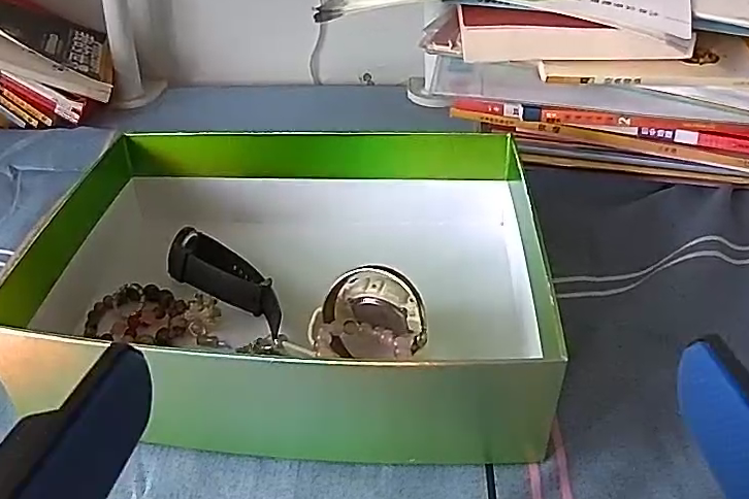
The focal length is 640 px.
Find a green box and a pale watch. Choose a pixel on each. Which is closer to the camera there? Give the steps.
Green box: at (324, 405), depth ≈ 25.4 cm
Pale watch: at (376, 313), depth ≈ 33.7 cm
Comparison: 25.4 < 33.7
Answer: green box
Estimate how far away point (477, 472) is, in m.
0.27
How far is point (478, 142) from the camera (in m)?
0.42
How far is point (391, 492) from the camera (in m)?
0.26
